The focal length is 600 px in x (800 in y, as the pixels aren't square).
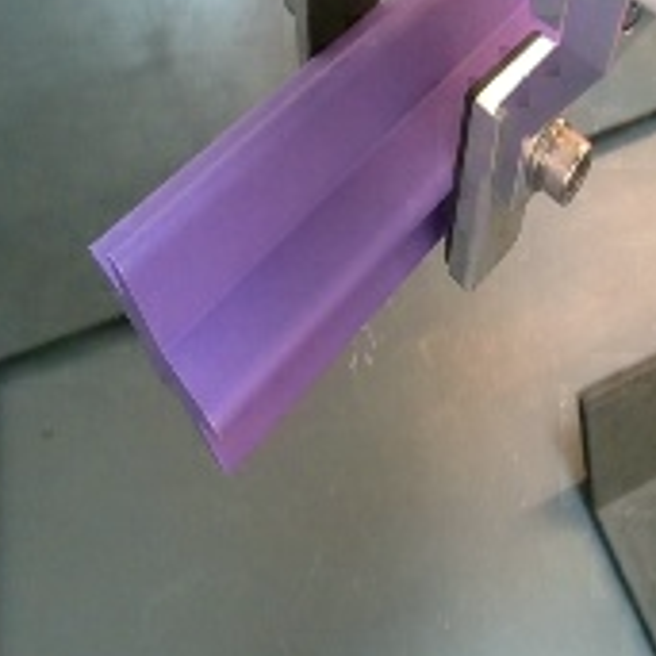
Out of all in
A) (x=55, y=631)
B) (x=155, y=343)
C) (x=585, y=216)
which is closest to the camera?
(x=155, y=343)

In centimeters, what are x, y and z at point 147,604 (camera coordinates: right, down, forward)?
(-7.4, 8.5, 25.6)

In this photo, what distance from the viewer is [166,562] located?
0.263 metres

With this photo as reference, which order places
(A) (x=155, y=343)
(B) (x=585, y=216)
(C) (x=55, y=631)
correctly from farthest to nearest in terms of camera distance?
(B) (x=585, y=216) → (C) (x=55, y=631) → (A) (x=155, y=343)

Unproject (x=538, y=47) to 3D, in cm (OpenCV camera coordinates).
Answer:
(4.0, -3.9, 10.9)

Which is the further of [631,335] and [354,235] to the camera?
[631,335]

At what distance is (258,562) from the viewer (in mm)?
261

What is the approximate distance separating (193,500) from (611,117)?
284 mm

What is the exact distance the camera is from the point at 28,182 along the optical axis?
29.1cm

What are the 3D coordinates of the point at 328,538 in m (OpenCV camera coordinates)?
(0.000, 0.068, 0.263)

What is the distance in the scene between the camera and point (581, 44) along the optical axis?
4.11 inches

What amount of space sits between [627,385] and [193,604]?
19.3 cm

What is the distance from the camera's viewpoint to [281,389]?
11.9 centimetres

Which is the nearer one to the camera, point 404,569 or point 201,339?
point 201,339

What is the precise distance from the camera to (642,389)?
24.7 centimetres

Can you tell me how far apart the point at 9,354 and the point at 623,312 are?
308 mm

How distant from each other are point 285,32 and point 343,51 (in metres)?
0.185

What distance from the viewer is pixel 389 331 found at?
0.305 metres

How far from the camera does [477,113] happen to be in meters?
0.109

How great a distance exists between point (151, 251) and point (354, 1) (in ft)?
0.237

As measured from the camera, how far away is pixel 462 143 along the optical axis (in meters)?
0.117

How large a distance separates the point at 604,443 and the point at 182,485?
0.185m

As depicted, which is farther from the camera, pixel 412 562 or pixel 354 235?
pixel 412 562
